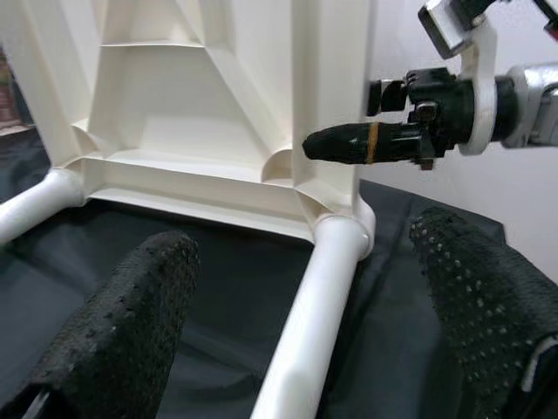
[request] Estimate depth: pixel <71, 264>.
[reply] 0.344 metres.
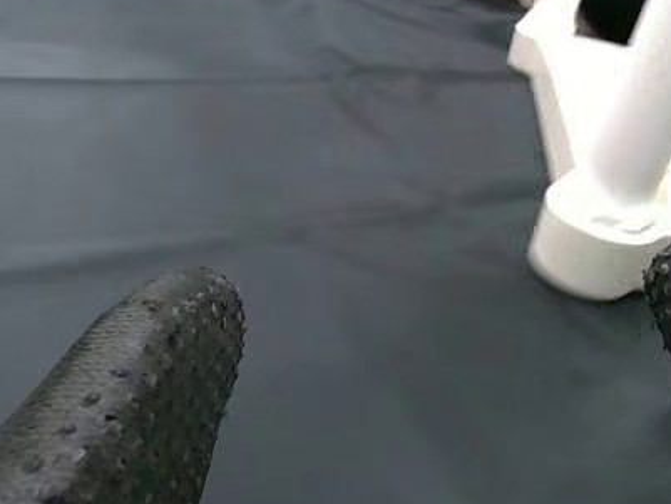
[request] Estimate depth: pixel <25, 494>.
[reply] 0.060 metres.
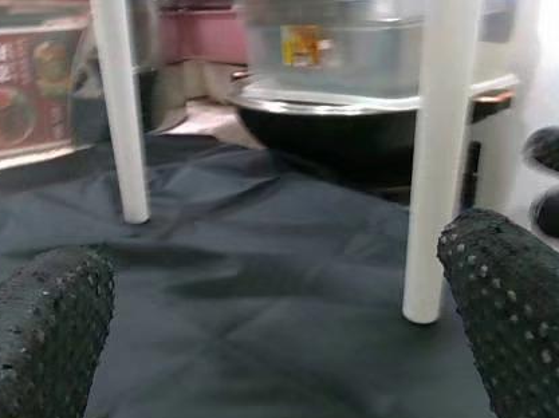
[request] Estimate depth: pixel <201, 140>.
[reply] 0.879 metres.
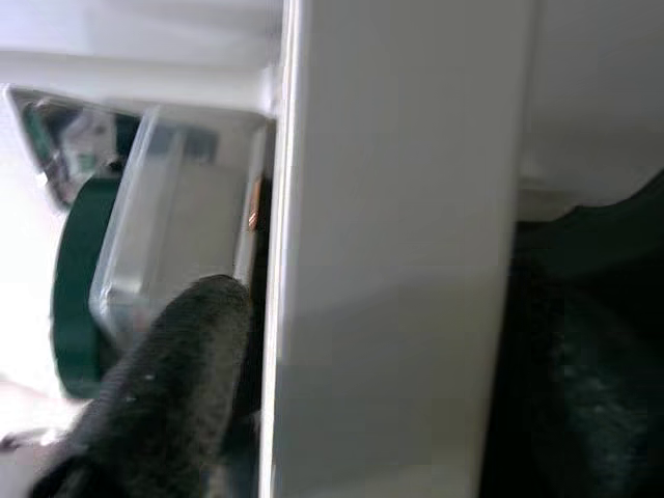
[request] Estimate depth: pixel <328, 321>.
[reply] 0.071 metres.
